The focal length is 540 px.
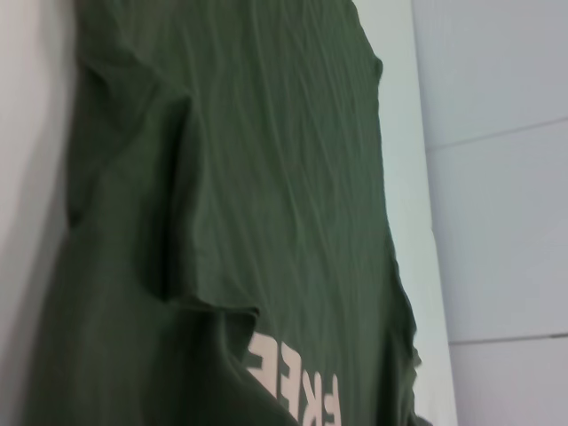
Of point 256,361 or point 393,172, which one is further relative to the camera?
point 393,172

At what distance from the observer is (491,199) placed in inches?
38.75

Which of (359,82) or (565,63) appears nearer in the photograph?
(359,82)

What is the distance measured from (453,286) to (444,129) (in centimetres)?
31.4

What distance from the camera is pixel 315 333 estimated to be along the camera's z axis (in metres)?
0.388

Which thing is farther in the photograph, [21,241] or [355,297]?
[355,297]

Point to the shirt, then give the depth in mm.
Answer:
(267,177), 357 mm

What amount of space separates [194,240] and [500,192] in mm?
874

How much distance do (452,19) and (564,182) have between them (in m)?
0.416

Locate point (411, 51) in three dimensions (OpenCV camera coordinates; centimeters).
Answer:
(25.9, -32.1, 106.1)

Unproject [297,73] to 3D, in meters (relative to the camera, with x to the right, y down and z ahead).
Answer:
(0.016, -0.119, 0.448)

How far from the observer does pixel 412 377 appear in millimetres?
525

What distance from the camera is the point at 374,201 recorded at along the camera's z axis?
60.8 centimetres

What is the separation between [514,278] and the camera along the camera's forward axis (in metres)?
0.925

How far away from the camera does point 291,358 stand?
345mm

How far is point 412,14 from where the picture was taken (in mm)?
1141

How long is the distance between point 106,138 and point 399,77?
0.772 m

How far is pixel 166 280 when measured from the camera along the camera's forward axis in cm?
22.6
